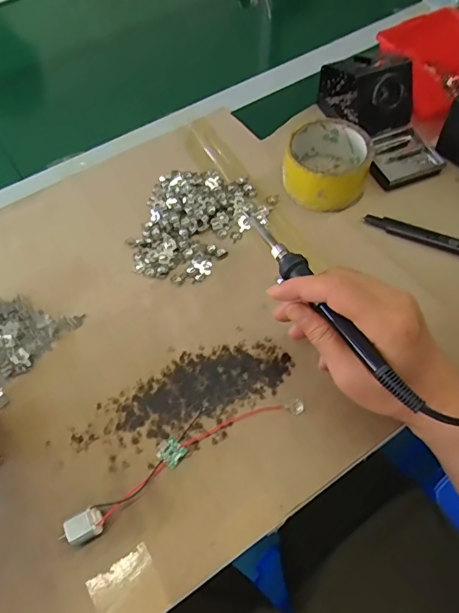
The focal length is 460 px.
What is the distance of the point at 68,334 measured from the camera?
0.411 m

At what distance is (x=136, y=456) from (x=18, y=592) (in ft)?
0.374

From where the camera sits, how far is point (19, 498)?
344 mm

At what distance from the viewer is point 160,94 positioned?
1000 mm

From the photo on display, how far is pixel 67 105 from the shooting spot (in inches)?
43.50

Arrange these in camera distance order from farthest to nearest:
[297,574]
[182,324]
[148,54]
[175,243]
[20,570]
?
[148,54] > [297,574] > [175,243] > [182,324] > [20,570]

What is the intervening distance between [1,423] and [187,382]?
0.501 ft

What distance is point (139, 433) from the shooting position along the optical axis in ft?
1.203

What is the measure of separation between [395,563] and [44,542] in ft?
1.191

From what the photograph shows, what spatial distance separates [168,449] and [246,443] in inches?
2.40

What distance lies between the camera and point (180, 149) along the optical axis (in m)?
0.517

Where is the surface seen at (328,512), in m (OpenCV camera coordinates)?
(0.111, 0.230, 0.520)

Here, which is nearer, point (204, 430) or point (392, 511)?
point (204, 430)

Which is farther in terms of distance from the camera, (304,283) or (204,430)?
(204,430)

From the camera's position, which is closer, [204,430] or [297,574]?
[204,430]

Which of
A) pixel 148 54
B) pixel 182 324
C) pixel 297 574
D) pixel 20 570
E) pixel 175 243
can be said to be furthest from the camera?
pixel 148 54

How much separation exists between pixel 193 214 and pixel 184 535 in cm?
29.0

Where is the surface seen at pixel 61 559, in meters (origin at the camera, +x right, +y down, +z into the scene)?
(-0.117, 0.177, 0.325)

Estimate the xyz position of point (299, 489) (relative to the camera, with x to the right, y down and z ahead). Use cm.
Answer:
(5.2, 13.7, 34.7)

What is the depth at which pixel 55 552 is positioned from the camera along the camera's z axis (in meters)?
0.326

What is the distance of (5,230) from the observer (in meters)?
0.466

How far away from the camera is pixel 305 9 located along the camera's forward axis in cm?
142.0

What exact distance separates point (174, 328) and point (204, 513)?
153 millimetres
